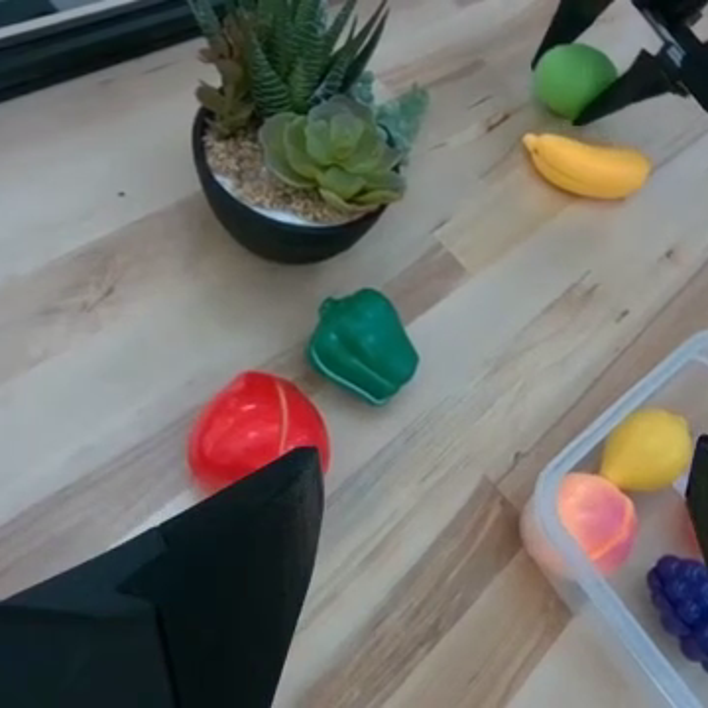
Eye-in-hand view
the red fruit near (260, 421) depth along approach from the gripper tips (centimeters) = 14.3
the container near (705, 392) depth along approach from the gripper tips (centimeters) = 29.6
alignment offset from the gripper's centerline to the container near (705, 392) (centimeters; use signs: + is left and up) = (-16.4, -10.9)
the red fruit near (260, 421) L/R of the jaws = left
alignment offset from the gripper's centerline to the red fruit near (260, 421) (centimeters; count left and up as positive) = (8.6, -5.8)
